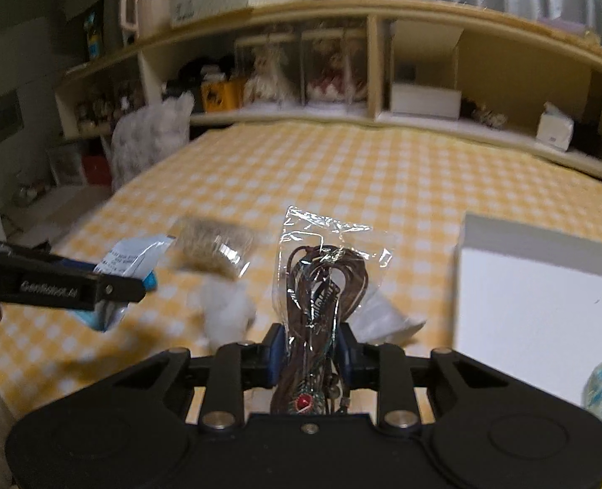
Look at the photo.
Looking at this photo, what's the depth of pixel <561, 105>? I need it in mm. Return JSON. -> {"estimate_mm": 589}
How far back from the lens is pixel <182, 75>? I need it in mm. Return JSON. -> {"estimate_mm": 842}
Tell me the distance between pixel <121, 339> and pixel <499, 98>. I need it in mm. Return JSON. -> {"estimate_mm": 979}
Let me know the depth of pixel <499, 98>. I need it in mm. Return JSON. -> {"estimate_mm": 669}
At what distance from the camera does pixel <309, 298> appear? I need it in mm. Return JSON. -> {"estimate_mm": 149}
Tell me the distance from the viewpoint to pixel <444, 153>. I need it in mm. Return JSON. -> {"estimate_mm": 544}
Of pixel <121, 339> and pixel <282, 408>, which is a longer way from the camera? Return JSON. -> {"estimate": "pixel <121, 339>"}
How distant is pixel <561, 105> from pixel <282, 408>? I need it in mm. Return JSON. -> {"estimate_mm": 1006}
